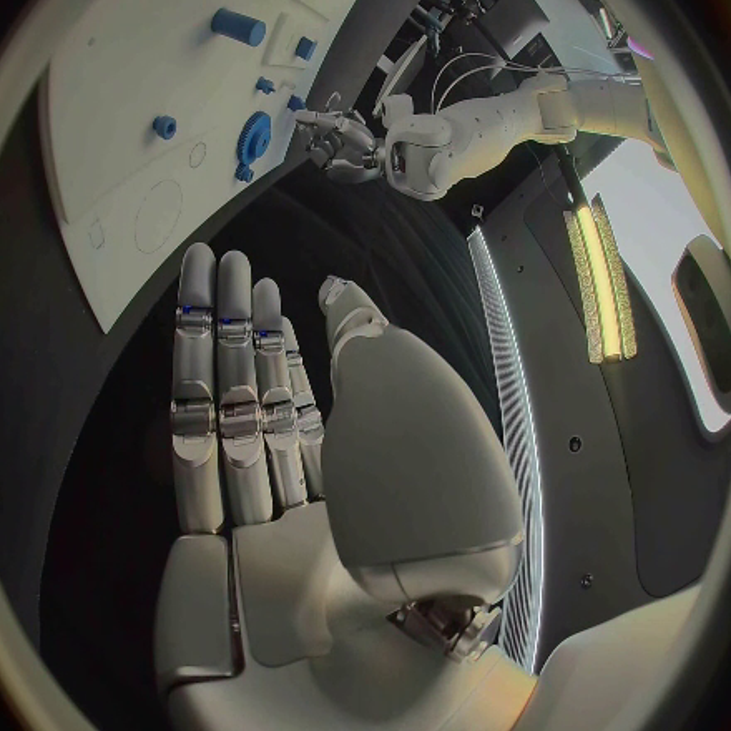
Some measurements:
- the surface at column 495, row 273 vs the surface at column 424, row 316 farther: the surface at column 495, row 273
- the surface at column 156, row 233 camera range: 0.5 ft
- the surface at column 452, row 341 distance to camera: 4.4 ft
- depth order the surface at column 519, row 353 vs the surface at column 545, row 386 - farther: the surface at column 519, row 353
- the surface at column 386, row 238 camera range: 3.9 ft
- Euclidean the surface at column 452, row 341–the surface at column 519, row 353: 2.4 ft
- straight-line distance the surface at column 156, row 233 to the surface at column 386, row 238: 3.9 ft
